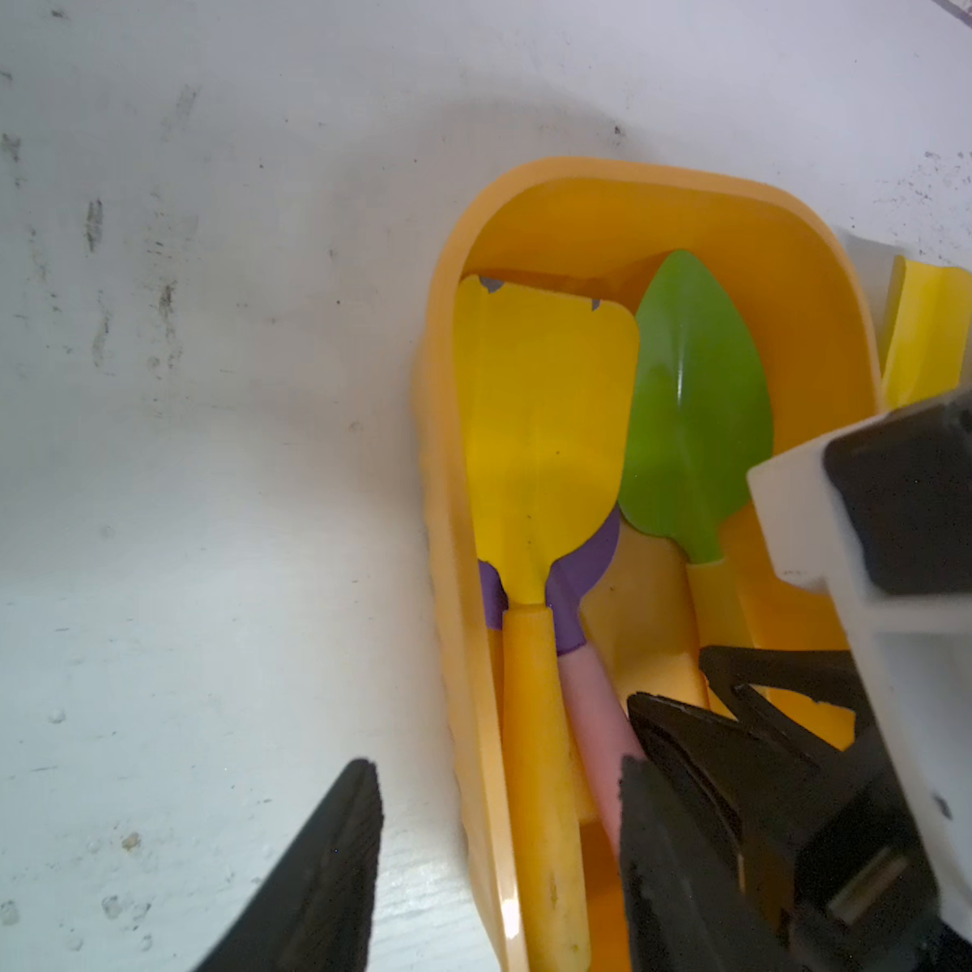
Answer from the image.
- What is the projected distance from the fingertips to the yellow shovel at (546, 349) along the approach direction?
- Approx. 4.7 inches.
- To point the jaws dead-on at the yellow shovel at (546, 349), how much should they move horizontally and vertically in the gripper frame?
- Right: 0.5 inches, up: 1.7 inches.
